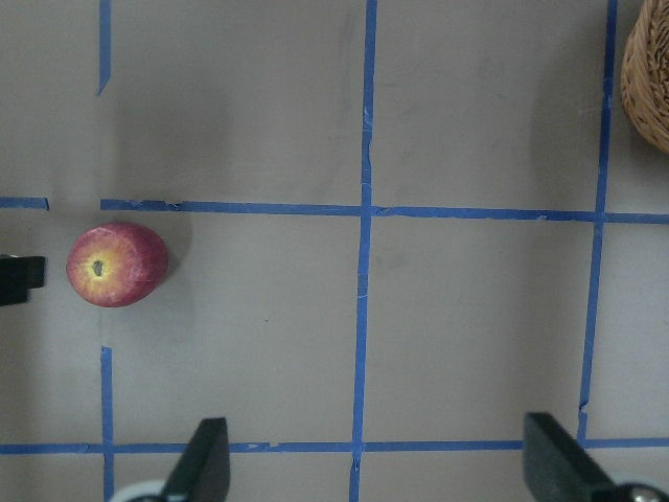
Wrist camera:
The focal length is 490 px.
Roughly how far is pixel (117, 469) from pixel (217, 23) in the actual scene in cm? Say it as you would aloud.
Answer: forty-three centimetres
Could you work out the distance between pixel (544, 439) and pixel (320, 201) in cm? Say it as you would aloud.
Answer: thirty-five centimetres
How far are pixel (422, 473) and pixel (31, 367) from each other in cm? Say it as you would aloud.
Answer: forty centimetres
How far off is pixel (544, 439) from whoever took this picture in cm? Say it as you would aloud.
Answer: thirteen centimetres
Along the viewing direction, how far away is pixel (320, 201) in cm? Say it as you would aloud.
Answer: forty-six centimetres
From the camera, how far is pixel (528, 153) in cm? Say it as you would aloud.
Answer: forty-seven centimetres
